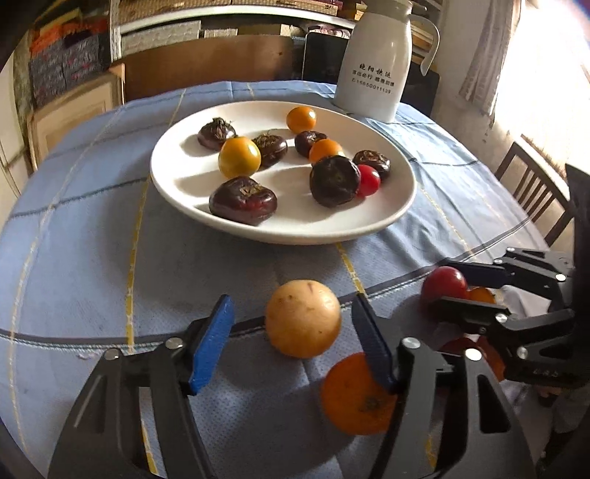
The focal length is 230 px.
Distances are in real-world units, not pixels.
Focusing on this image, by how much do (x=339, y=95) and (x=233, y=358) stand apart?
475 mm

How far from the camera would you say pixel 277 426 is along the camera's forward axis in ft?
0.29

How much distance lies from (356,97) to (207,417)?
492 millimetres

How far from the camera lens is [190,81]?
2.520 ft

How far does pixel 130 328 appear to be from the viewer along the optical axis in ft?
0.36

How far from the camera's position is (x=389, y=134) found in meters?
0.34

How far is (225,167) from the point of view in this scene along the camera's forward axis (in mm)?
172

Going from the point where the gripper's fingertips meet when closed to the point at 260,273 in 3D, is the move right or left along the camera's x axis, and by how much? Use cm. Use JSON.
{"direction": "left", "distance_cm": 2.0}

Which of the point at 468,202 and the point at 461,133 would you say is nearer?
the point at 468,202

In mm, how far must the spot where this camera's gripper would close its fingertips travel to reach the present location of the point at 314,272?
31

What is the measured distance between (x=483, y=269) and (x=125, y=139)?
0.46 metres

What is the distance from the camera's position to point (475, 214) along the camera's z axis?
235 millimetres

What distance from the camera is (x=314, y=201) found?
18.7 centimetres

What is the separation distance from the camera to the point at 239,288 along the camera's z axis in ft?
0.46

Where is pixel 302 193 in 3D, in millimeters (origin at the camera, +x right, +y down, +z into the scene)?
(9, -42, 192)

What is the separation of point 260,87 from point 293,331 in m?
0.54

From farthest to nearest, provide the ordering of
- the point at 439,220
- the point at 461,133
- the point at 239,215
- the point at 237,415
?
the point at 461,133, the point at 439,220, the point at 239,215, the point at 237,415

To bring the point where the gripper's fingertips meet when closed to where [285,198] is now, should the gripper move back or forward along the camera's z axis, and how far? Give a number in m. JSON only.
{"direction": "forward", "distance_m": 0.055}

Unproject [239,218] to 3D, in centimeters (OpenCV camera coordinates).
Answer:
(-3.3, -1.5, 14.1)

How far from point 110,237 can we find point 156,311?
0.09 metres

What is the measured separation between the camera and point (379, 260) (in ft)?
0.55

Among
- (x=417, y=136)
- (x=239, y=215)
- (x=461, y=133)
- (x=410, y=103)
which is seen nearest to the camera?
(x=239, y=215)

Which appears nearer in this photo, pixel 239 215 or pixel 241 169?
pixel 239 215

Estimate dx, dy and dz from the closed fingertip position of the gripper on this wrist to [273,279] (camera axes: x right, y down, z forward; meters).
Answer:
(-0.012, -0.011, 0.016)

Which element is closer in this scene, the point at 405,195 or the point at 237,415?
the point at 237,415

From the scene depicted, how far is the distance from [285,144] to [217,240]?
115 millimetres

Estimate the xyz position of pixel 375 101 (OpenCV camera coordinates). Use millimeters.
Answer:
(161, -270, 352)
